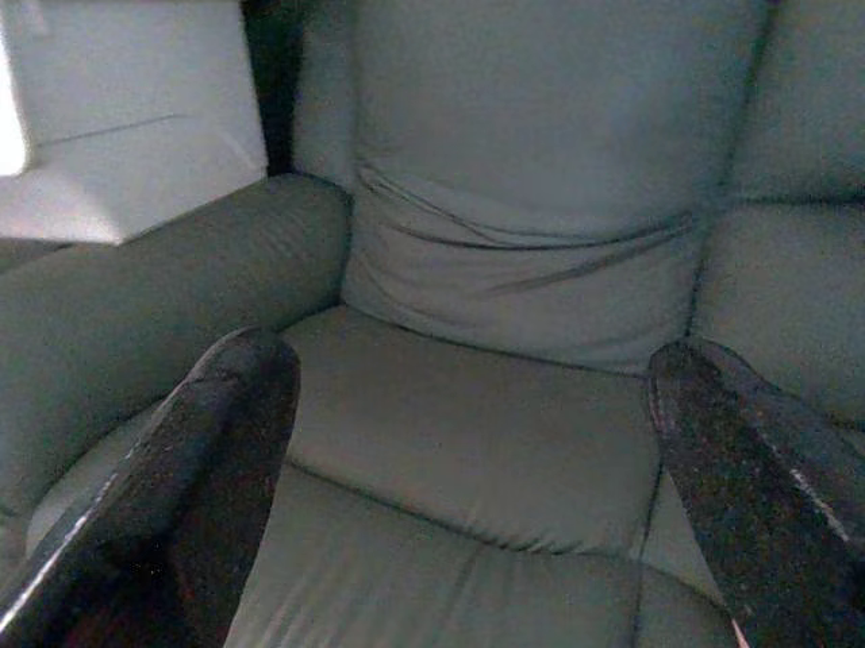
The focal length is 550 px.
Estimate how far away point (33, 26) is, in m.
0.49
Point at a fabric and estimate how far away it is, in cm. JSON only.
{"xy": [542, 151], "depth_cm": 60.4}
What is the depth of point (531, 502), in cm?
48.6
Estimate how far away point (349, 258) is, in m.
0.78
